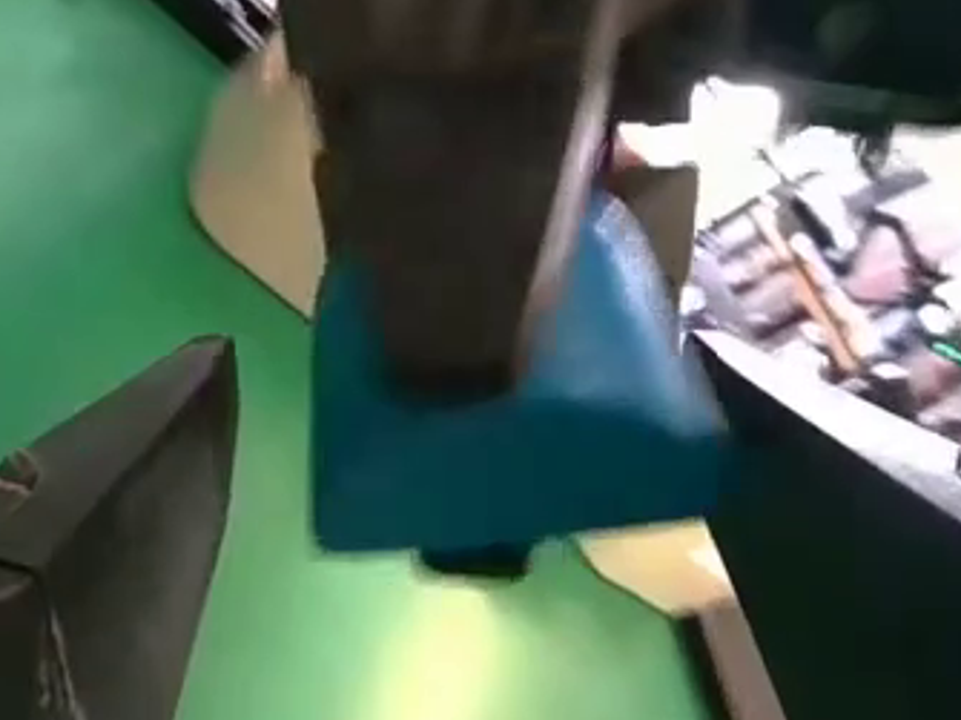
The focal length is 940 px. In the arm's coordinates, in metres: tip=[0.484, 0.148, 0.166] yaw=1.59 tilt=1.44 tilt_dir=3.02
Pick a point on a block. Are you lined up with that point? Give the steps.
Block: at (514, 417)
Where the gripper would land, going straight down: (484, 386)
Offset right in the image: about -0.007 m, after correcting for the viewing angle (in raw pixels, the point is right of the landing spot)
Offset up in the image: about -0.017 m
Image right, in the arm's axes = (cos(yaw), sin(yaw)) = (cos(1.59), sin(1.59)) = (-0.019, 1.000)
Image up, in the arm's axes = (-sin(yaw), cos(yaw)) = (-1.000, -0.019)
Move = offset right * image right + offset up * image up = -0.007 * (-0.019, 1.000) + (-0.017) * (-1.000, -0.019) = (0.017, -0.007) m
New position = tip + move = (0.484, 0.148) + (0.017, -0.007) = (0.501, 0.141) m
Distance to move = sqrt(0.017^2 + (-0.007)^2) = 0.018 m
Lined up (within 0.02 m)? 0.018 < 0.02, so yes
